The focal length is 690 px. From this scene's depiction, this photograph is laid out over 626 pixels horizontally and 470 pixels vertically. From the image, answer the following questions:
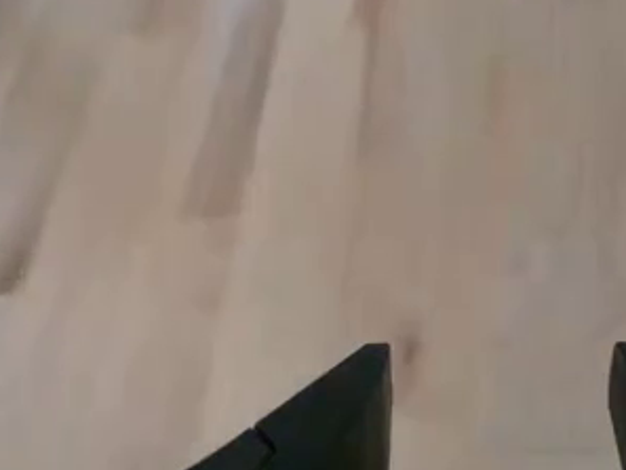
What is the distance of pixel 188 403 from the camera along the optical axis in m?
0.252

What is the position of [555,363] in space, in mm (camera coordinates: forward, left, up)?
(208, -78, -41)

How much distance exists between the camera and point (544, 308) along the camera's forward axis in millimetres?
217

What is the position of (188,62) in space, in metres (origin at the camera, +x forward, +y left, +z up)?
(0.334, 0.056, 0.080)

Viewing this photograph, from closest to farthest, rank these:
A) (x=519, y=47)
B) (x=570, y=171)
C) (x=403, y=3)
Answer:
(x=570, y=171), (x=519, y=47), (x=403, y=3)

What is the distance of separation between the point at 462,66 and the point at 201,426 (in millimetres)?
171

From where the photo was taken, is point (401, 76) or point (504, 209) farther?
point (401, 76)

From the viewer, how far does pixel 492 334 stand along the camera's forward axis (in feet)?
0.723

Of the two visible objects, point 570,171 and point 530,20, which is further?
point 530,20

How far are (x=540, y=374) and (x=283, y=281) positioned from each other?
0.101m

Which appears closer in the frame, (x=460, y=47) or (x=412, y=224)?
(x=412, y=224)

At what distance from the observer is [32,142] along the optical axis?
1.134 feet

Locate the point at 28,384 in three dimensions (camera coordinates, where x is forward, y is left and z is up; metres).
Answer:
(0.282, 0.107, -0.058)

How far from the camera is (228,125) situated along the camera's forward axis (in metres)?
0.306

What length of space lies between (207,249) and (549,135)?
0.140m

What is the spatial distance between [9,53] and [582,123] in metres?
0.293

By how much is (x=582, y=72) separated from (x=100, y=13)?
0.247 meters

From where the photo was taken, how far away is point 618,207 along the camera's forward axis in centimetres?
22.3

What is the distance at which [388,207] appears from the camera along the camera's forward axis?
0.258 metres

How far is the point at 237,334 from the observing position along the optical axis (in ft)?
0.845

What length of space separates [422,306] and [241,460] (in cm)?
17.2

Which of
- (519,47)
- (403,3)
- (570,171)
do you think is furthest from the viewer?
(403,3)

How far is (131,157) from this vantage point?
319 millimetres
